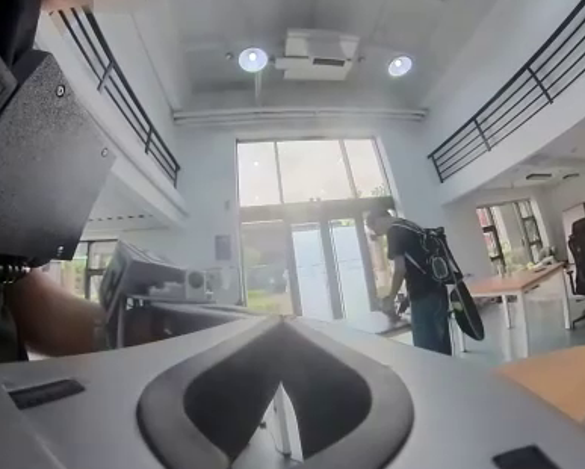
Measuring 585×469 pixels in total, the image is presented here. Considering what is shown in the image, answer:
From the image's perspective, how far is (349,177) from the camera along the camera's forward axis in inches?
246.55

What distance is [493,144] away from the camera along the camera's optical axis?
160.02 inches

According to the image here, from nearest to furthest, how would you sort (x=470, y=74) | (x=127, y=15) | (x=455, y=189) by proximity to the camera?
(x=127, y=15)
(x=470, y=74)
(x=455, y=189)

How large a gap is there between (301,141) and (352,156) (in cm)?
160.9

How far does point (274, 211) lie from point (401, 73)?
4.895 meters

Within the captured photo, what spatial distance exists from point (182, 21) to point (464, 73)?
7086mm

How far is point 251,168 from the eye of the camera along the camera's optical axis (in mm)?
5822

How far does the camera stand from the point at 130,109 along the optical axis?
2.759 meters

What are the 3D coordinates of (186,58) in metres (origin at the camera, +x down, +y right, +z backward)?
(-4.402, -2.704, -4.381)

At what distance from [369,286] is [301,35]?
618.9cm

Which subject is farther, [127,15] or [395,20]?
[395,20]

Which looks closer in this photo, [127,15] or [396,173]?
[127,15]

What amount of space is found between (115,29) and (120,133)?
207.0 cm

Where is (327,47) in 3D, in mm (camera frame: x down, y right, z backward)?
(-4174, 838, -4084)

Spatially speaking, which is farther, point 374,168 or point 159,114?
point 374,168

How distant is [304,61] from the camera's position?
4279 mm

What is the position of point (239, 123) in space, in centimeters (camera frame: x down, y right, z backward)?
(-297.7, -143.2, -555.9)

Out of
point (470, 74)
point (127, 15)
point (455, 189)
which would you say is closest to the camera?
point (127, 15)

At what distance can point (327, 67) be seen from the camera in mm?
4498

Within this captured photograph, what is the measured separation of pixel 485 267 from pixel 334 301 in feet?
15.605

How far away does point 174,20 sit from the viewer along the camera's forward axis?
336.6 centimetres

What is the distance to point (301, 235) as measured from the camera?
5.731m

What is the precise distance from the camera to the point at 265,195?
574.5 cm
